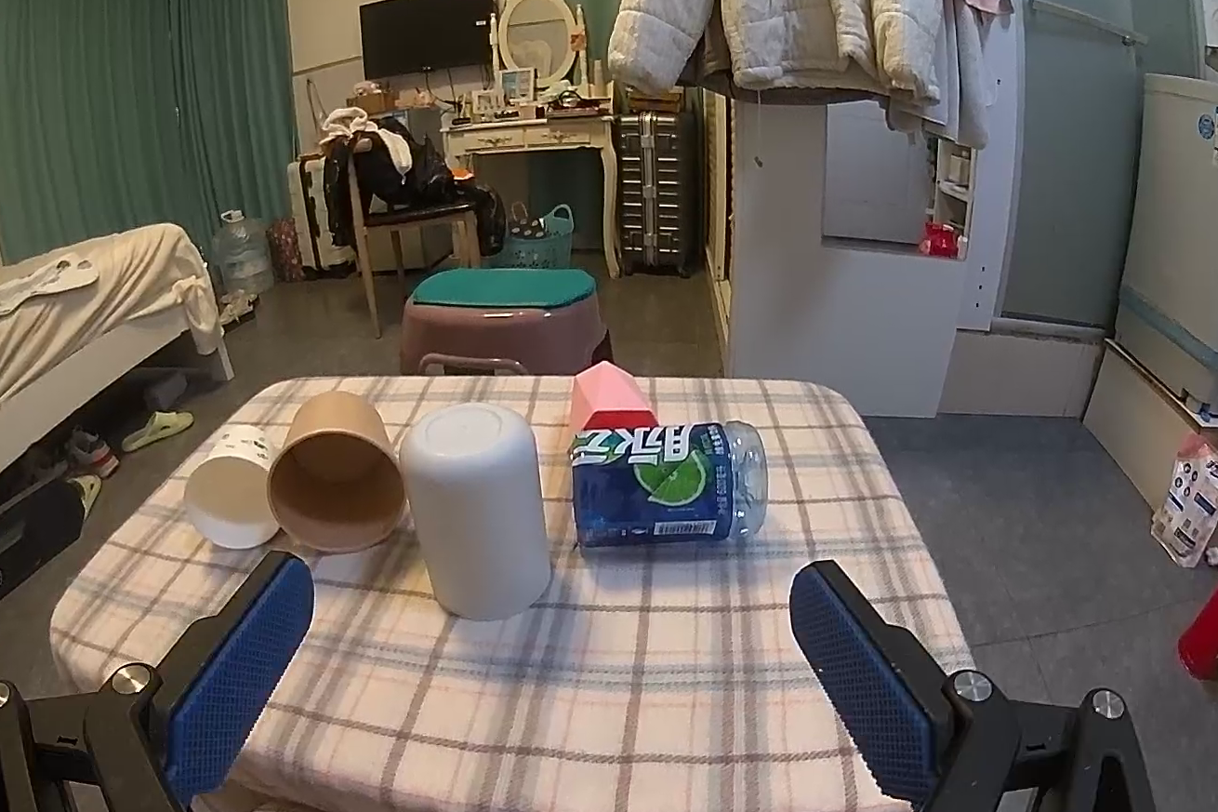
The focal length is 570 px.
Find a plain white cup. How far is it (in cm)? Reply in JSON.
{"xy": [469, 463], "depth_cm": 26.1}
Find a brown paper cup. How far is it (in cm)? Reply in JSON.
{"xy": [335, 488], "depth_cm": 39.5}
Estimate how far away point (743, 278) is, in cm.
126.2
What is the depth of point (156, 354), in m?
1.770
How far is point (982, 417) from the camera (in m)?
1.310
